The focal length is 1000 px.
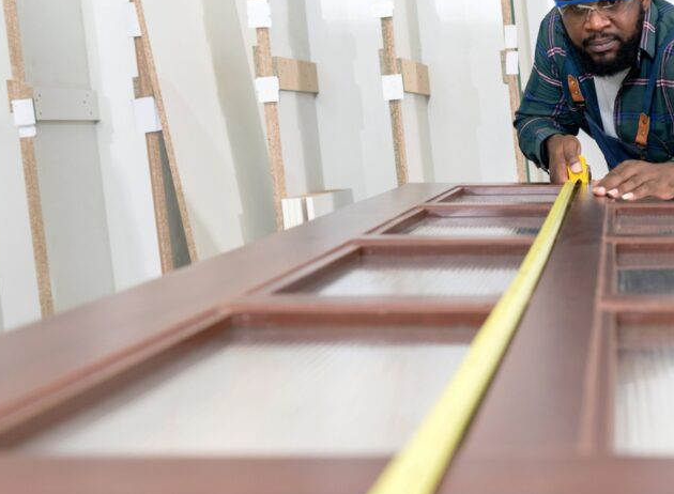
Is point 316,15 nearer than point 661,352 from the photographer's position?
No

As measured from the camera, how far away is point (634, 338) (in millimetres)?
752

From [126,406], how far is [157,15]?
271 cm

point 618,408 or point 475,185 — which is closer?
point 618,408

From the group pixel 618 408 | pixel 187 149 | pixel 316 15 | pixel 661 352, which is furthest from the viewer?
pixel 316 15

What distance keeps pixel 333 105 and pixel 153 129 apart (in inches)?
27.7

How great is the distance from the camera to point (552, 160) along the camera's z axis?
97.2 inches

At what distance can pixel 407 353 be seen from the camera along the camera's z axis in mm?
761

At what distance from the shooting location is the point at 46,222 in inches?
146

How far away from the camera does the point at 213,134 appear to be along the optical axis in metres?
3.48

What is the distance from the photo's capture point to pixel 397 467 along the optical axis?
50 cm

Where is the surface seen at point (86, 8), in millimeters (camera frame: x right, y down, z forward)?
(-967, -926, 3926)

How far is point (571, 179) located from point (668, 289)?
3.88 feet

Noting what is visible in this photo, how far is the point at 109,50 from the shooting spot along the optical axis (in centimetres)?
393

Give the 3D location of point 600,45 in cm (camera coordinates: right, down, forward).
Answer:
(63, -48, 233)

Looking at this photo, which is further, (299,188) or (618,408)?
(299,188)

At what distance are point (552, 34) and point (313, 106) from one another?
1.46 meters

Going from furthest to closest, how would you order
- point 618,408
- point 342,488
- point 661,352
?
point 661,352, point 618,408, point 342,488

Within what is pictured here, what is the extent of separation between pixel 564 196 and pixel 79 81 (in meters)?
2.65

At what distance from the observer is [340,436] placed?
1.98 ft

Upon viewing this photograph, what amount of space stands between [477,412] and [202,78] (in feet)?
9.86

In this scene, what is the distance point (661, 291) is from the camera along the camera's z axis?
882 mm

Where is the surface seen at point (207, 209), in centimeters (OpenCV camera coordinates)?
(-43, -13, 334)
